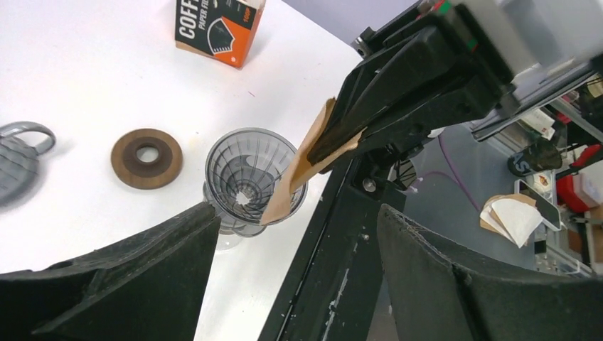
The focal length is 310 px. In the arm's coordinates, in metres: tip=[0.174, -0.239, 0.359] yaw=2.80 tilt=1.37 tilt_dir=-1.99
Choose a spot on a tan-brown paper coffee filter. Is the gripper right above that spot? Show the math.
Tan-brown paper coffee filter: at (300, 172)
Going straight down, the gripper lands at: (213, 286)
Error right in the image ≈ 0.022 m
Error up in the image ≈ 0.050 m
Image right, in the arm's axes = (cos(yaw), sin(yaw)) = (cos(2.80), sin(2.80)) = (-0.942, 0.335)
Image up, in the arm's axes = (-sin(yaw), cos(yaw)) = (-0.335, -0.942)
Move = error right * image right + error up * image up = 0.022 * (-0.942, 0.335) + 0.050 * (-0.335, -0.942) = (-0.037, -0.040) m
New position = tip + move = (0.174, -0.239) + (-0.037, -0.040) = (0.137, -0.279) m
Distance to move = sqrt((-0.037)^2 + (-0.040)^2) = 0.054 m
Lined up (within 0.02 m)? 0.054 >= 0.02, so no
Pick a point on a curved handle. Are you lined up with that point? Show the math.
Curved handle: at (13, 128)
Going straight down, the gripper lands at: (213, 286)
Error right in the image ≈ -0.262 m
Error up in the image ≈ 0.154 m
Image right, in the arm's axes = (cos(yaw), sin(yaw)) = (cos(2.80), sin(2.80)) = (-0.942, 0.335)
Image up, in the arm's axes = (-sin(yaw), cos(yaw)) = (-0.335, -0.942)
Move = error right * image right + error up * image up = -0.262 * (-0.942, 0.335) + 0.154 * (-0.335, -0.942) = (0.195, -0.233) m
New position = tip + move = (0.174, -0.239) + (0.195, -0.233) = (0.369, -0.472) m
Distance to move = sqrt(0.195^2 + (-0.233)^2) = 0.304 m
Lined up (within 0.02 m)? 0.304 >= 0.02, so no
